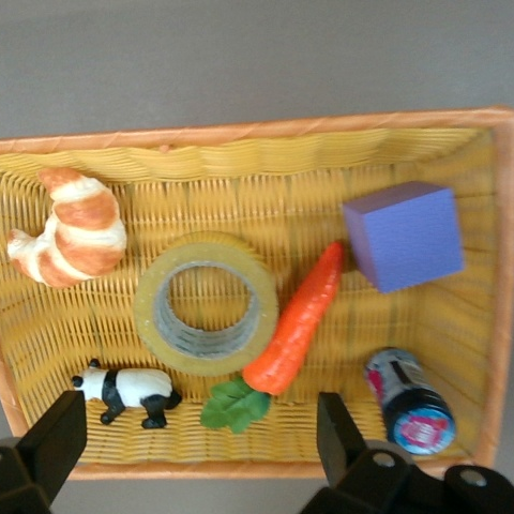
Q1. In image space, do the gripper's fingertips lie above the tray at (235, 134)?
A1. No.

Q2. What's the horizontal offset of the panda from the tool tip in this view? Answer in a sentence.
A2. The off-center distance of the panda from the gripper centerline is 7.7 cm left.

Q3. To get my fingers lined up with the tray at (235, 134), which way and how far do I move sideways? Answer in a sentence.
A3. The horizontal offset in the image from the tool tip to the tray is 1.5 cm right.

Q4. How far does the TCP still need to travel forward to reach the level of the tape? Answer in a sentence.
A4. To be level with the tape, the gripper must still advance 21.2 cm.

